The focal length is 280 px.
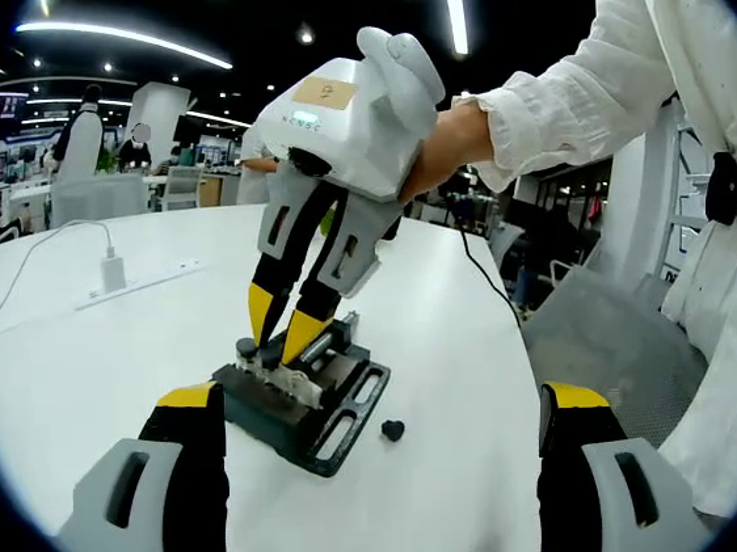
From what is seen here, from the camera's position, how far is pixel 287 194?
0.542 ft

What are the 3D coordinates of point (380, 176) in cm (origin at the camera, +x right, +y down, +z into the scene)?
(0.5, -4.5, 12.0)

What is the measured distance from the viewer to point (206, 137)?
499.1cm

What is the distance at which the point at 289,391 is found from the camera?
0.19 meters

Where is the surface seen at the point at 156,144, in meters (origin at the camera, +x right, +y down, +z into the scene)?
(-4.266, -2.570, 3.865)

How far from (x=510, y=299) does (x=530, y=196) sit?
395.0 cm

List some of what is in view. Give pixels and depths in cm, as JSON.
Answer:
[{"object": "loose stopper", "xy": [391, 430], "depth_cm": 20.4}, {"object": "vise", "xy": [335, 428], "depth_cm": 20.5}]

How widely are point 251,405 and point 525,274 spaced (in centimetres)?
279.9

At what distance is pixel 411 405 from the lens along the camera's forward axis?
0.25 m

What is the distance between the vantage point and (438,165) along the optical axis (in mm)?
167

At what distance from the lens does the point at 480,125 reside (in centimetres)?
17.2

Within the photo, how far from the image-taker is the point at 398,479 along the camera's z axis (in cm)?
16.5

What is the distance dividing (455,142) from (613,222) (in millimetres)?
2993

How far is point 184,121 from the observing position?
2.83 meters

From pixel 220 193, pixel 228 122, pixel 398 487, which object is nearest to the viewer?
pixel 398 487

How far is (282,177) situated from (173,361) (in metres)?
0.22

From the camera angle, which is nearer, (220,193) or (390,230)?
(390,230)

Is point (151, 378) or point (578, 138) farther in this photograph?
point (151, 378)
